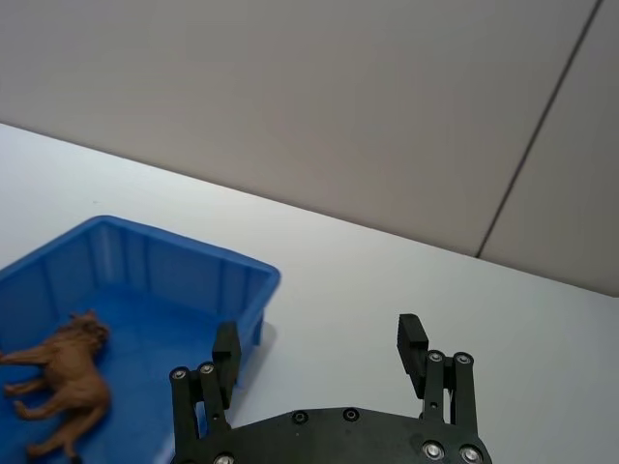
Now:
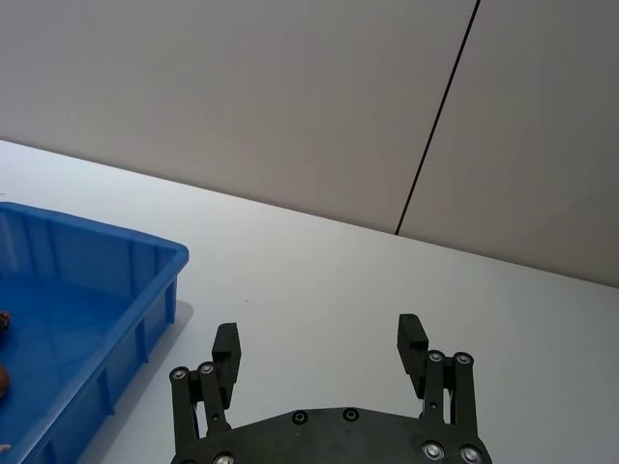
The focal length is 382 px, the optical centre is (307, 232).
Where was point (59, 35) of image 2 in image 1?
[153, 52]
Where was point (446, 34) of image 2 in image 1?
[555, 45]
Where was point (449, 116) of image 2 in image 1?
[551, 134]
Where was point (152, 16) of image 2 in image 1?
[241, 33]
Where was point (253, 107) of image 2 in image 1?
[336, 122]
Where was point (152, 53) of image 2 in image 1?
[238, 68]
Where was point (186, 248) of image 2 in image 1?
[277, 271]
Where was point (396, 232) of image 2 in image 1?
[477, 255]
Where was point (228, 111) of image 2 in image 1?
[310, 126]
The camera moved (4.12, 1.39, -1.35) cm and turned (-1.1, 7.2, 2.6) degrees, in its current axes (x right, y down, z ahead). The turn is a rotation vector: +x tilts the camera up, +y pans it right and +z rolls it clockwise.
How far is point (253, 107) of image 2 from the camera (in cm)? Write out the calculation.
Match in image 1: (336, 122)
Lens distortion: small
With the camera's turn undone = (336, 122) rotated by (1.1, -7.2, -2.6) degrees = (283, 114)
Disparity in x = 283 - 253 = 30 px
Pixels from centre = 283 - 307 = -24 px
Depth = (focal length * move right - pixels from centre * move ahead) / disparity = (382 * 4.12 - (-24) * (-1.35)) / 30 = (1573.84 - 32.4) / 30 = 1541.44 / 30 = 51.4 cm
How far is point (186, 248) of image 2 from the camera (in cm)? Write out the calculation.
Match in image 1: (277, 271)
Lens distortion: small
With the camera's turn undone = (277, 271) rotated by (1.1, -7.2, -2.6) degrees = (230, 267)
Disparity in x = 230 - 186 = 44 px
Pixels from centre = 230 - 307 = -77 px
Depth = (focal length * move right - pixels from centre * move ahead) / disparity = (382 * 4.12 - (-77) * (-1.35)) / 44 = (1573.84 - 103.95) / 44 = 1469.89 / 44 = 33.4 cm
